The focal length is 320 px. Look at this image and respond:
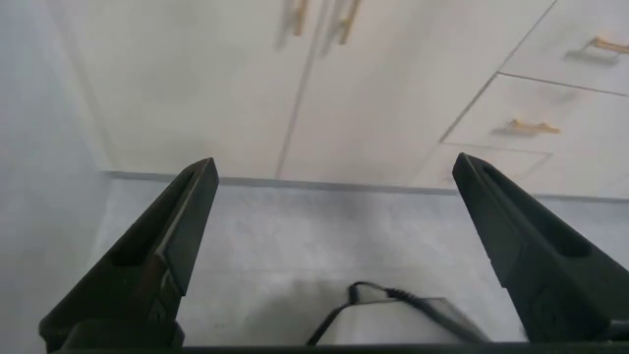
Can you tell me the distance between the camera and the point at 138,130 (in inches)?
26.79

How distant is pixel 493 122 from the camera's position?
2.631 feet

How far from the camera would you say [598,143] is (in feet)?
3.145

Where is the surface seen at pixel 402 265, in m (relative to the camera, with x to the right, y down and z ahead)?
(0.277, 0.242, 0.957)

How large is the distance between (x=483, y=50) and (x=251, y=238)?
0.709 metres

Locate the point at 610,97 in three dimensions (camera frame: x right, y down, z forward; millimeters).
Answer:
(771, -225, 791)

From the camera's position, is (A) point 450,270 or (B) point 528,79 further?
(A) point 450,270

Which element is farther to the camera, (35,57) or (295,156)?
(295,156)

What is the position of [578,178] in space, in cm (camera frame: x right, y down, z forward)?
(97.6, -2.5, 112.9)

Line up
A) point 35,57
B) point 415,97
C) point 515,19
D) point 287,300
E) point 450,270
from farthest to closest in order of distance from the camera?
point 450,270
point 287,300
point 415,97
point 515,19
point 35,57

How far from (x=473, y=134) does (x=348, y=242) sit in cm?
45.9

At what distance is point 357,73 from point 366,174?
14.17 inches

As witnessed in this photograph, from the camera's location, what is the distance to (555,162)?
1.014 metres

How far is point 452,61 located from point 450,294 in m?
0.671

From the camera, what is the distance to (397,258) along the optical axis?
967 mm

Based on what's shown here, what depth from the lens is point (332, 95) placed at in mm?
670

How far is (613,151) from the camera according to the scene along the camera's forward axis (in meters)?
1.018

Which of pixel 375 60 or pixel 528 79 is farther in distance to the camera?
pixel 528 79

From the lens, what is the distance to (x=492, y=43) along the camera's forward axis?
0.598 metres

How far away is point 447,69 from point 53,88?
728mm

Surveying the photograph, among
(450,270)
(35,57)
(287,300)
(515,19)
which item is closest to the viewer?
(35,57)

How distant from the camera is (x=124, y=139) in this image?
2.283 ft

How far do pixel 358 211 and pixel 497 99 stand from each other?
0.504 metres
